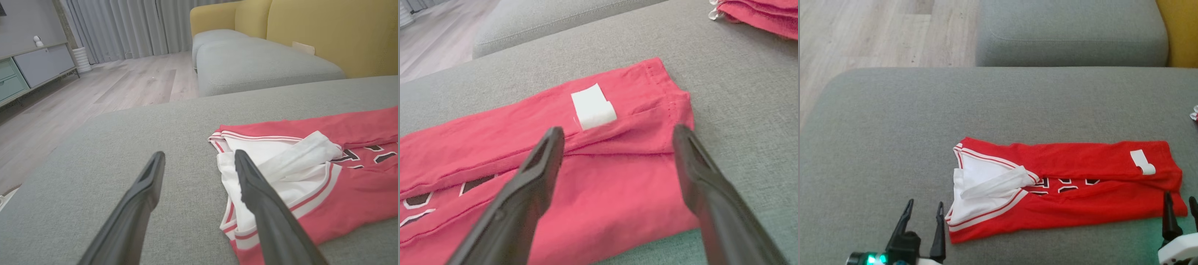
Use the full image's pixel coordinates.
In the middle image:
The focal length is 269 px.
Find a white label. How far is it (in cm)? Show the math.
Pixel: (593, 107)
Edges: (576, 114), (607, 101)
Apparent span = √((607 − 576)² + (114 − 101)²) = 34 px
True span ≈ 2.5 cm
Distance from the camera = focal length × true span ÷ apparent span = 269 × 2.5 ÷ 34 = 19.8 cm
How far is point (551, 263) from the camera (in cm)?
14.2
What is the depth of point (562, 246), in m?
0.143
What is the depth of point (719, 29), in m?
0.291
